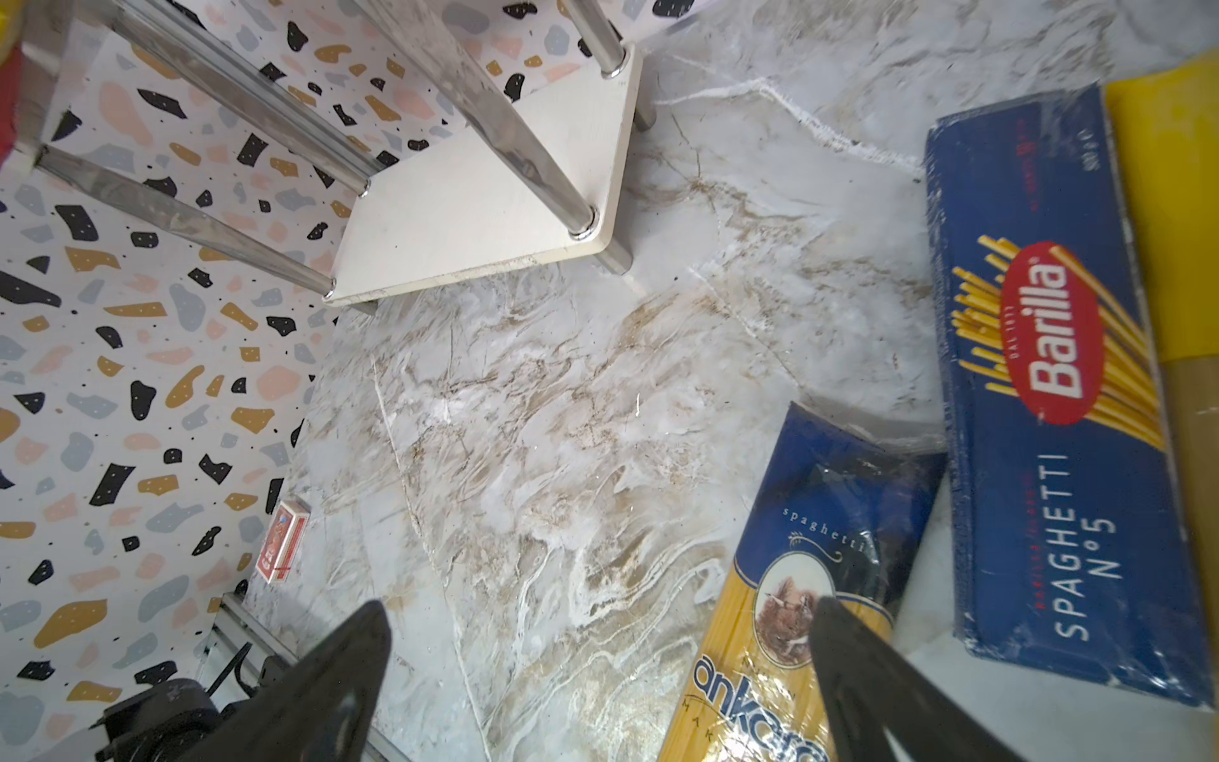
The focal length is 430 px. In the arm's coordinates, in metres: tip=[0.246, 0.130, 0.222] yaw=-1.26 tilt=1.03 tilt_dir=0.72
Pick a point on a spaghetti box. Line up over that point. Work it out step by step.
Spaghetti box: pixel (1077, 588)
Going straight down, the gripper lands at: (782, 599)
Gap right in the image: about 0.114 m
Gap up in the image: about 0.003 m
Image right, in the arm's axes = (cos(yaw), sin(yaw)) = (cos(-1.26), sin(-1.26)) = (0.306, -0.952)
Image up, in the arm's axes = (-sin(yaw), cos(yaw)) = (0.952, 0.306)
Move = gap right * image right + gap up * image up = 0.114 * (0.306, -0.952) + 0.003 * (0.952, 0.306) = (0.038, -0.108) m
New position = tip + move = (0.246, 0.130) + (0.038, -0.108) = (0.284, 0.022) m
Distance to move = sqrt(0.038^2 + (-0.108)^2) = 0.114 m
Lined up already (within 0.02 m)? 0.114 >= 0.02, so no
